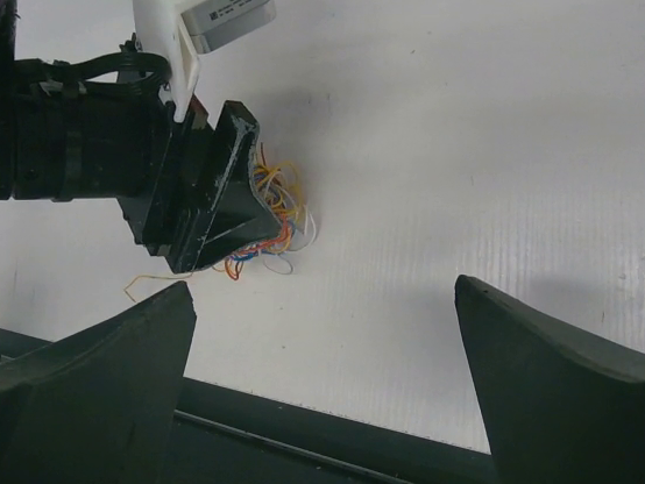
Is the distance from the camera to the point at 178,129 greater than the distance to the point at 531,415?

Yes

